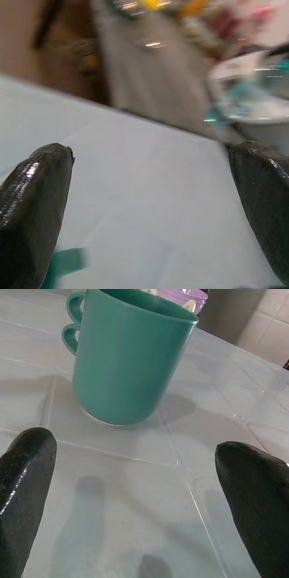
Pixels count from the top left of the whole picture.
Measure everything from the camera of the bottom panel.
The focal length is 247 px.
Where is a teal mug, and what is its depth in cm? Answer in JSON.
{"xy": [126, 352], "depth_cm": 16.3}
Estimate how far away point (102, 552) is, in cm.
12.3
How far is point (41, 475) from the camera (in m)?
0.081
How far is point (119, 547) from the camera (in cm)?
12.8
